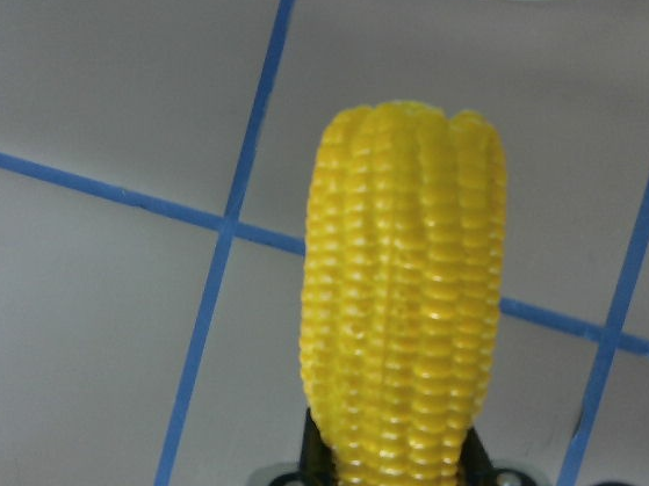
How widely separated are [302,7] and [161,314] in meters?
0.212

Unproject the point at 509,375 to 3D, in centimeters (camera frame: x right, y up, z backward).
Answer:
(11.0, -7.9, -31.5)

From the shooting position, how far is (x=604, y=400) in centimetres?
30.7

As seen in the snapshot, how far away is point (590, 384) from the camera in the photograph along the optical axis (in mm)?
308

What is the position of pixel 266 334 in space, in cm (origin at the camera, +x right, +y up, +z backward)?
(-3.6, -5.7, -33.7)

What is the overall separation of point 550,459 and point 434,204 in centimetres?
26.3

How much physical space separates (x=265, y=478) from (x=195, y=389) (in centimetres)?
24.1

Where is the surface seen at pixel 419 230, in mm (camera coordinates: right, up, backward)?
(21, 3, -116)

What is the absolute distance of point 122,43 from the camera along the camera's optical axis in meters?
0.348

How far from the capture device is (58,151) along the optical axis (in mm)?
357

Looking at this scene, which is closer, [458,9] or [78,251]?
[458,9]

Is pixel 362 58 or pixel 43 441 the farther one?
pixel 43 441

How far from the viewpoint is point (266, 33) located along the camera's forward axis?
1.095ft

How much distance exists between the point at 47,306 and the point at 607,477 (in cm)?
36.5

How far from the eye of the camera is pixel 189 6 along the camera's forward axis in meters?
0.341

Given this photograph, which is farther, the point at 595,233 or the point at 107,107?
the point at 107,107

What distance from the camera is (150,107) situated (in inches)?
13.63

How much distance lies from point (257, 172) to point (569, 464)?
25.6cm

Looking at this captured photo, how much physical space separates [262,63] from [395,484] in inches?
10.86

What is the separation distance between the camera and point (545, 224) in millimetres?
310

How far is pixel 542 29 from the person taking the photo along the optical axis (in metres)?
0.309

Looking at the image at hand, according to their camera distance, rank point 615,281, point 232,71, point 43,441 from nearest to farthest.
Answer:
point 615,281
point 232,71
point 43,441

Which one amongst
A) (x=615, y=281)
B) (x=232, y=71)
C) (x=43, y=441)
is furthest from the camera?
(x=43, y=441)
